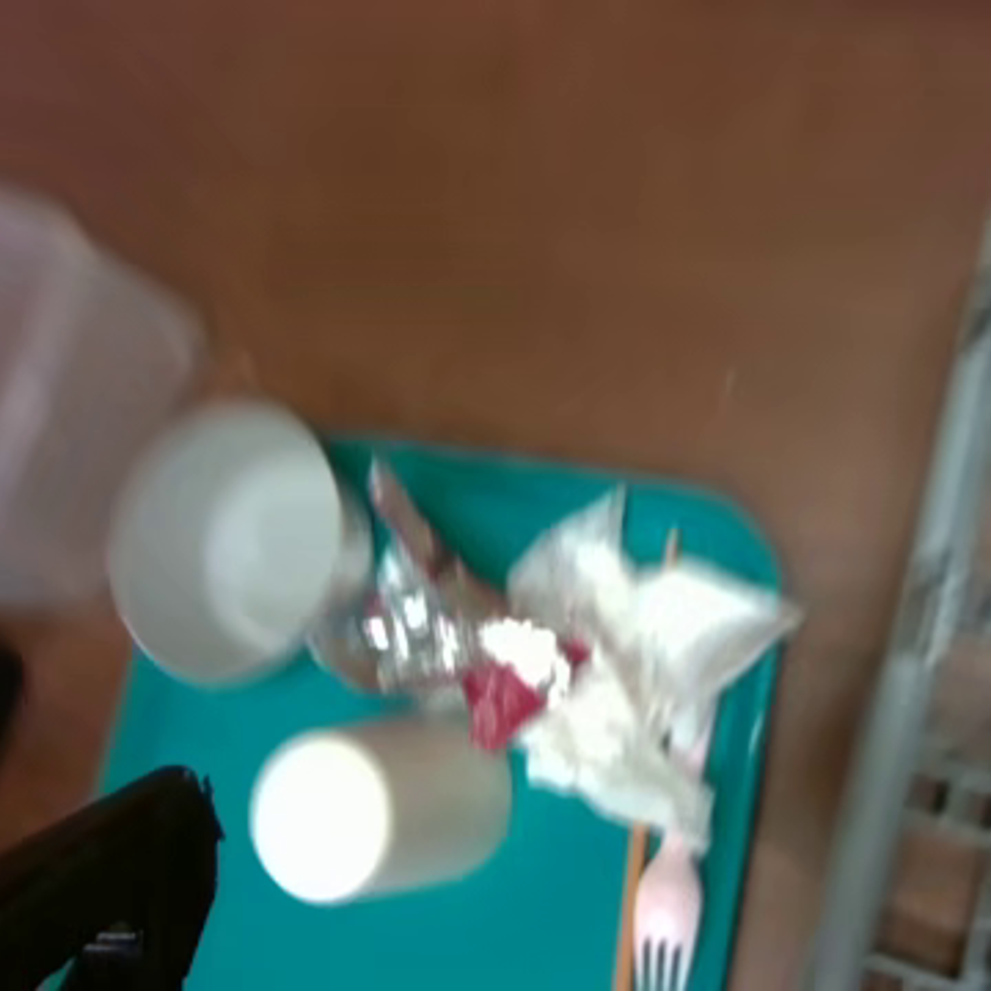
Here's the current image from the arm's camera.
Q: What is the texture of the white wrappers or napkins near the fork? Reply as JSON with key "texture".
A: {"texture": "crumpled"}
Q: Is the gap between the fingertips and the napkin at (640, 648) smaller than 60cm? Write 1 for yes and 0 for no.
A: 1
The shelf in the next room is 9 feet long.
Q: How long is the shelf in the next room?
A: 9 feet
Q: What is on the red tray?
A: The tray is teal rather than red, and it holds cups, crumpled wrappers and a fork.
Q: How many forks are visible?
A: There is one fork visible.
